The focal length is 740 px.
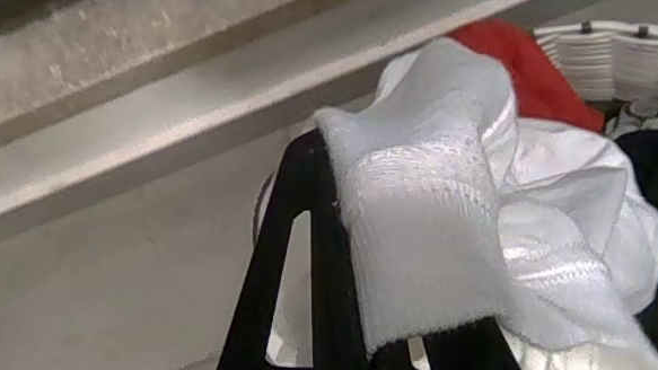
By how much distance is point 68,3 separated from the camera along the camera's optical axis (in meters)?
0.699

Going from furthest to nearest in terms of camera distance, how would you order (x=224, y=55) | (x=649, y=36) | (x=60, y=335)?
(x=60, y=335)
(x=224, y=55)
(x=649, y=36)

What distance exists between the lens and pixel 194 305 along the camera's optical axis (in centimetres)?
89.1

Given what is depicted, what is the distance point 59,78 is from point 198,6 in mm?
151

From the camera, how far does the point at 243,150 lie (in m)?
0.943

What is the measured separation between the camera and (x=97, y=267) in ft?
3.026

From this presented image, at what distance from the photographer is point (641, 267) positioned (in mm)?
425

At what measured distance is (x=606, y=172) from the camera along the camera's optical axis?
1.397 ft

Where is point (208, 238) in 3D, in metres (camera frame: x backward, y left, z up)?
(-0.915, 0.154, -0.067)

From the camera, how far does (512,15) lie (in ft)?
2.885

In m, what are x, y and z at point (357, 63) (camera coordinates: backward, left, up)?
(-0.861, -0.031, 0.143)

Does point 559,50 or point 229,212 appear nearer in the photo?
point 559,50

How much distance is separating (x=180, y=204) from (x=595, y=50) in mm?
548

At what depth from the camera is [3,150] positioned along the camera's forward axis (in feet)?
2.567

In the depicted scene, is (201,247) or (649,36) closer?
(649,36)

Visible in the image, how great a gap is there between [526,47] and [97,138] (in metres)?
0.509

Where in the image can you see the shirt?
(435, 217)

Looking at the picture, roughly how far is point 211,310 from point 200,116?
0.774 feet
